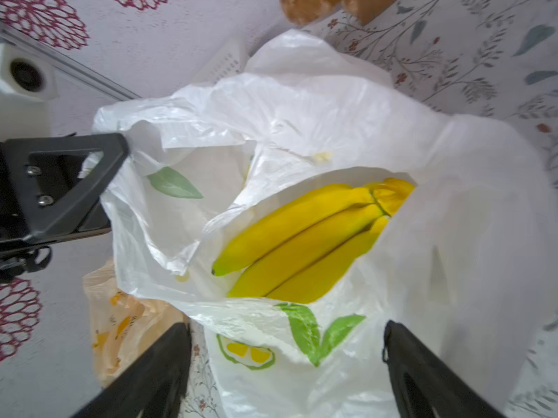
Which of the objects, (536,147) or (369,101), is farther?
(536,147)

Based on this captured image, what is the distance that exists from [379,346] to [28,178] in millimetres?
246

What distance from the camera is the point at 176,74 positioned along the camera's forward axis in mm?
652

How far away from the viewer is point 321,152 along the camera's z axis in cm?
15.4

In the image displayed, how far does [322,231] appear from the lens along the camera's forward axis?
21.2 cm

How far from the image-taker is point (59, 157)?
17.0 centimetres

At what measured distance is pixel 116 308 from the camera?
0.54 m

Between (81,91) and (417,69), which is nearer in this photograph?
(417,69)

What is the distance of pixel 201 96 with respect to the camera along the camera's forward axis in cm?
14.6

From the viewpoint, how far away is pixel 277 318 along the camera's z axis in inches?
6.36

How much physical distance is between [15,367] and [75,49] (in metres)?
0.72

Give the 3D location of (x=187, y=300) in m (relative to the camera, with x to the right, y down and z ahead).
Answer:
(-0.066, 0.062, 0.174)

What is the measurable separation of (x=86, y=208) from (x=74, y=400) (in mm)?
774

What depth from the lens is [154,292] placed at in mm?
167

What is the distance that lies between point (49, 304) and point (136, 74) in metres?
0.61

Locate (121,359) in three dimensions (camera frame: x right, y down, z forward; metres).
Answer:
(-0.265, 0.238, 0.411)

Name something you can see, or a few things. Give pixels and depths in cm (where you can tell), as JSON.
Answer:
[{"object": "bag", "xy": [462, 216]}, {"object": "bananas", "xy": [303, 238], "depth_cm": 21.4}]
